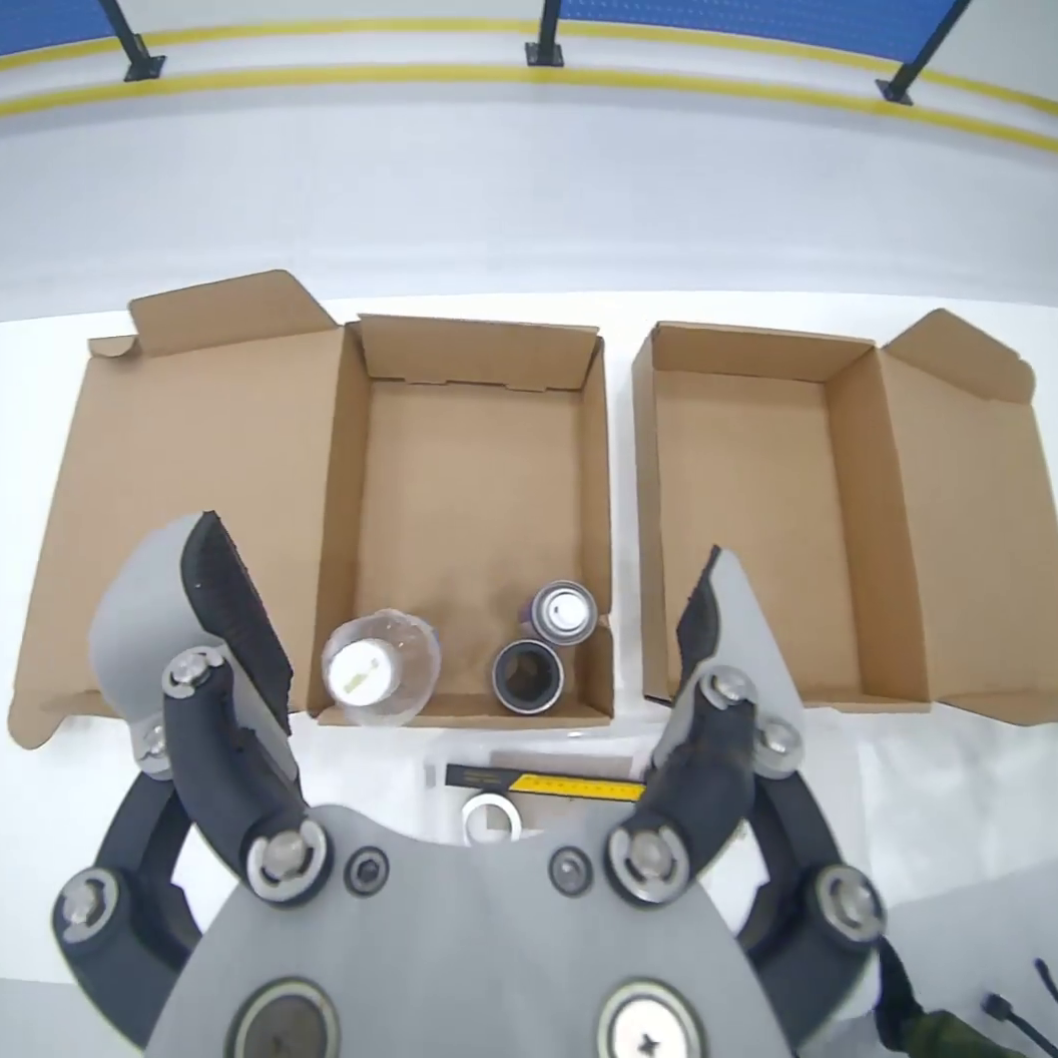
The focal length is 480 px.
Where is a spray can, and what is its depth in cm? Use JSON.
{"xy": [560, 612], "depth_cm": 31.8}
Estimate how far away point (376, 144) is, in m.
1.54
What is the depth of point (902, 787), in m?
0.40
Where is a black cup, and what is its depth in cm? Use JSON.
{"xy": [527, 675], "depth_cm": 34.5}
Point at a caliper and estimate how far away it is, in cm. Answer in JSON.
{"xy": [569, 787], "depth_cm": 37.8}
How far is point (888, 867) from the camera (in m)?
0.39
